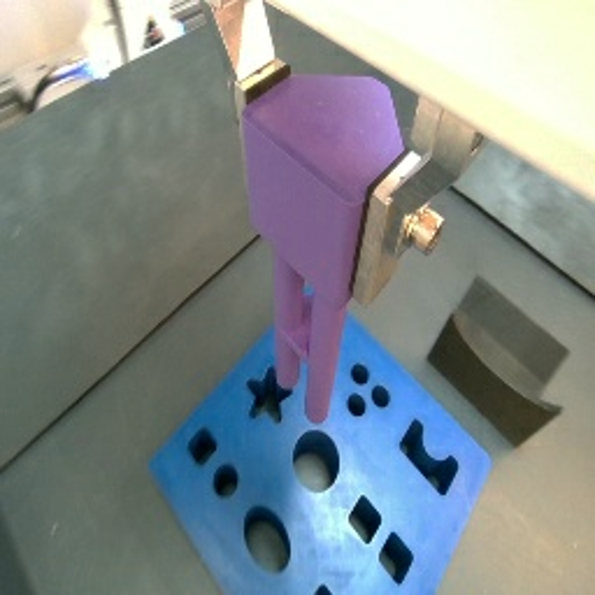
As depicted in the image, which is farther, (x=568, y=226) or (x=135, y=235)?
(x=568, y=226)

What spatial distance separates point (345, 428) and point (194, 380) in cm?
17.9

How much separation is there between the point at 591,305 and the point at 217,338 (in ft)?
1.671

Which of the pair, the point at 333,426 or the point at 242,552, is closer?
the point at 242,552

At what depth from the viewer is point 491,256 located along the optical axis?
1.730ft

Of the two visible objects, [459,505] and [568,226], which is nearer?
[459,505]

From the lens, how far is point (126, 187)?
1.360 ft

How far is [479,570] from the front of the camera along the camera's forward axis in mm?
347

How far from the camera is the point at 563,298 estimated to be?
1.643 feet

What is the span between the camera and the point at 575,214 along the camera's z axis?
0.501 m

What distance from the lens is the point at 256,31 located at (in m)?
0.138

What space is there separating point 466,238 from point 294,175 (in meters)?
0.487

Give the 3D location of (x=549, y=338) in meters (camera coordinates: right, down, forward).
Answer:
(0.315, 0.035, 0.437)

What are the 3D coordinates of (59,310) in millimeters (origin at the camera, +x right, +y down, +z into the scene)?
(-246, 8, 384)

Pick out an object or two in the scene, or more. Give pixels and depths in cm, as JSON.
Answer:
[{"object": "block", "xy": [500, 356], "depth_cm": 45.3}]

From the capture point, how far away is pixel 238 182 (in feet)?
1.607

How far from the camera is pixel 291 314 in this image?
0.204 metres

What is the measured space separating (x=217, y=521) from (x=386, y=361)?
20.4 centimetres
